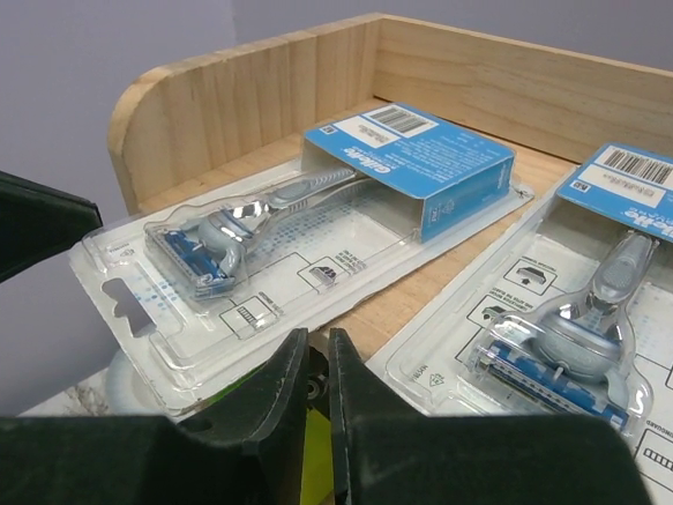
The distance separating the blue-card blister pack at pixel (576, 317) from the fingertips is 8 cm.
